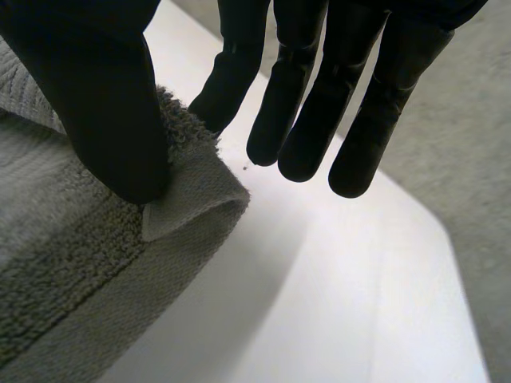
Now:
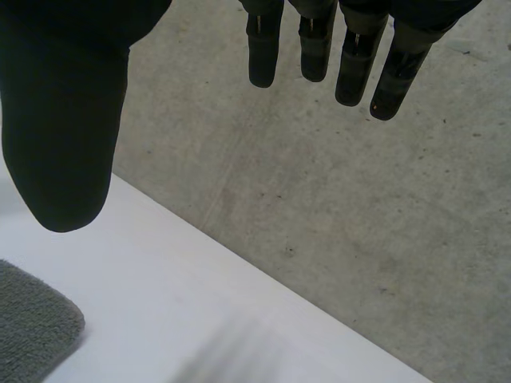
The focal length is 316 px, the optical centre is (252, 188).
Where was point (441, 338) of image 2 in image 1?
[433, 148]
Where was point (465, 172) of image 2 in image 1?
out of view
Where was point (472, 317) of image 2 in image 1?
[480, 124]
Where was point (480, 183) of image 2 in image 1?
out of view
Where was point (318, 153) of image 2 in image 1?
out of view
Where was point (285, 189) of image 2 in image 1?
out of view
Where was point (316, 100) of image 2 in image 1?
out of view
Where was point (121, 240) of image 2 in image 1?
out of view
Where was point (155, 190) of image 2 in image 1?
out of view
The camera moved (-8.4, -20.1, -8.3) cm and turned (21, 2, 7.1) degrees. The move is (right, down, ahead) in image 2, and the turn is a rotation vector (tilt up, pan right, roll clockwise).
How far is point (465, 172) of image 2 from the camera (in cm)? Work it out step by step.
In image 1: out of view, so can't triangulate
Estimated depth ~ 56.6 cm
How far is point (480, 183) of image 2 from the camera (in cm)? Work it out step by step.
In image 1: out of view, so can't triangulate
Estimated depth ~ 55.9 cm
